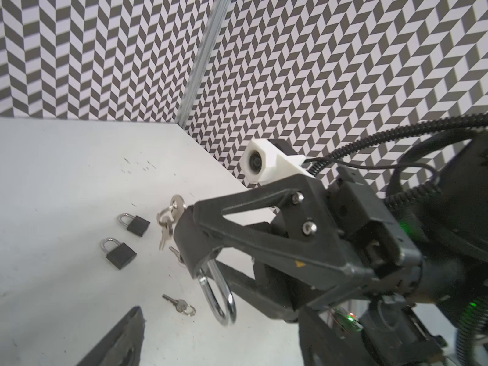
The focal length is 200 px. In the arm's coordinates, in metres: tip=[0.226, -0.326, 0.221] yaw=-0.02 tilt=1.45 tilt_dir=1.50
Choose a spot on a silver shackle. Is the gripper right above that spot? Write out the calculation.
Silver shackle: at (231, 304)
Where the gripper would land: below the image
Error right in the image ≈ 0.008 m
Error up in the image ≈ 0.010 m
Image right, in the arm's axes = (cos(yaw), sin(yaw)) = (cos(-0.02), sin(-0.02)) = (1.000, -0.020)
Image up, in the arm's axes = (-sin(yaw), cos(yaw)) = (0.020, 1.000)
Move = error right * image right + error up * image up = 0.008 * (1.000, -0.020) + 0.010 * (0.020, 1.000) = (0.008, 0.010) m
New position = tip + move = (0.226, -0.326) + (0.008, 0.010) = (0.234, -0.316) m
Length of the move = sqrt(0.008^2 + 0.010^2) = 0.013 m
Lined up (within 0.02 m)? 0.013 < 0.02, so yes
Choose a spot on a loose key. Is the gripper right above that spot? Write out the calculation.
Loose key: at (179, 305)
Where the gripper would land: below the image
Error right in the image ≈ 0.033 m
Error up in the image ≈ 0.120 m
Image right, in the arm's axes = (cos(yaw), sin(yaw)) = (cos(-0.02), sin(-0.02)) = (1.000, -0.020)
Image up, in the arm's axes = (-sin(yaw), cos(yaw)) = (0.020, 1.000)
Move = error right * image right + error up * image up = 0.033 * (1.000, -0.020) + 0.120 * (0.020, 1.000) = (0.035, 0.119) m
New position = tip + move = (0.226, -0.326) + (0.035, 0.119) = (0.261, -0.207) m
Length of the move = sqrt(0.035^2 + 0.119^2) = 0.124 m
Lined up (within 0.02 m)? 0.124 >= 0.02, so no
